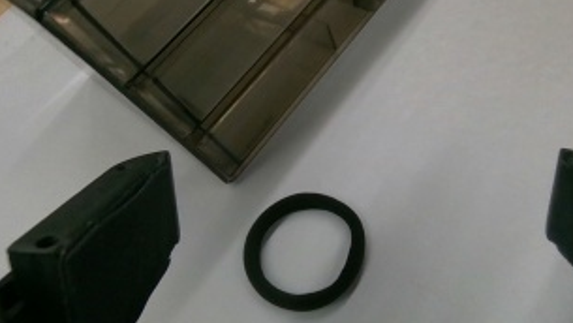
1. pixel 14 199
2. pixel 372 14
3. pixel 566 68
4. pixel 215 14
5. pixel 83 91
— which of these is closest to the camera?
pixel 215 14

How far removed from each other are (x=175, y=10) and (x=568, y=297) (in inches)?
6.08

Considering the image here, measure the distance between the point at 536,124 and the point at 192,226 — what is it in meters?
0.149

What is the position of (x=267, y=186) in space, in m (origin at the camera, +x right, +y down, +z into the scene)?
(-0.008, 0.011, 0.180)

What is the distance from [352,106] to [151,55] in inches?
3.60

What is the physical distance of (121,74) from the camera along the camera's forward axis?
12.2 cm

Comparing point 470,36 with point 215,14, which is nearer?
point 215,14

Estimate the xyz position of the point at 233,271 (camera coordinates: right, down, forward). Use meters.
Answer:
(-0.021, 0.044, 0.169)

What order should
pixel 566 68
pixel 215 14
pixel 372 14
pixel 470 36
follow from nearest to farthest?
pixel 215 14 → pixel 566 68 → pixel 470 36 → pixel 372 14

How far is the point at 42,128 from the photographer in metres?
0.246

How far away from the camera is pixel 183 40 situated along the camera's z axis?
13.2 centimetres

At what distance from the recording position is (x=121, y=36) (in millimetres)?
118

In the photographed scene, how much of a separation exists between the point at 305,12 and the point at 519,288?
131 millimetres

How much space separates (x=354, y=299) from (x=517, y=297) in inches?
2.17

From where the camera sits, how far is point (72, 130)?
0.237 meters

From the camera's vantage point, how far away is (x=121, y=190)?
3.03 inches

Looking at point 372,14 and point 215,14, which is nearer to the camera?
point 215,14

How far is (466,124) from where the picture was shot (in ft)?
0.533

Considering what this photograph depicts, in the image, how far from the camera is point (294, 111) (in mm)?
193

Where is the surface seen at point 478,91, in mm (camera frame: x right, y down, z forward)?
(82, -30, 167)

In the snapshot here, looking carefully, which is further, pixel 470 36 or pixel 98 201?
pixel 470 36

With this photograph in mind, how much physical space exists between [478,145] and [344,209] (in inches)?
2.33

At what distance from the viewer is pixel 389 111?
17.6 centimetres
